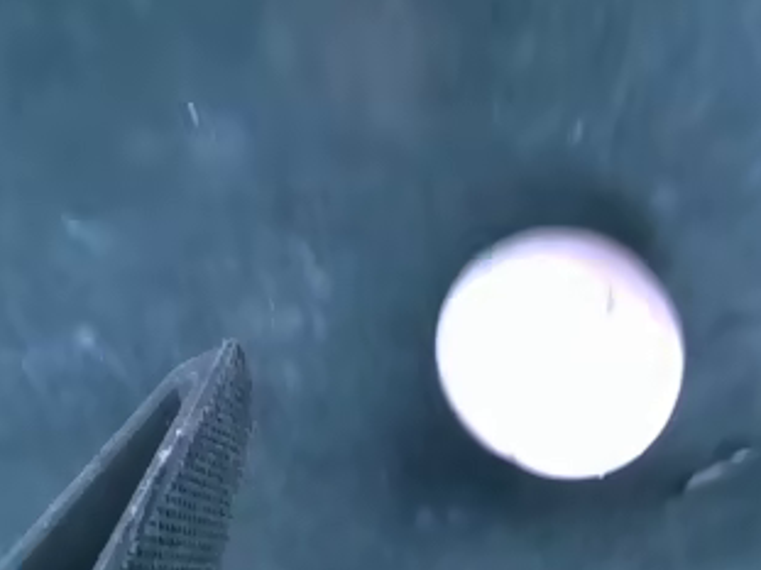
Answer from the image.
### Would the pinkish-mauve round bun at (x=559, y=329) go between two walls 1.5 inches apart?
Nope

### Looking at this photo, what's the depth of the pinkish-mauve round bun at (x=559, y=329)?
Roughly 0.199 metres

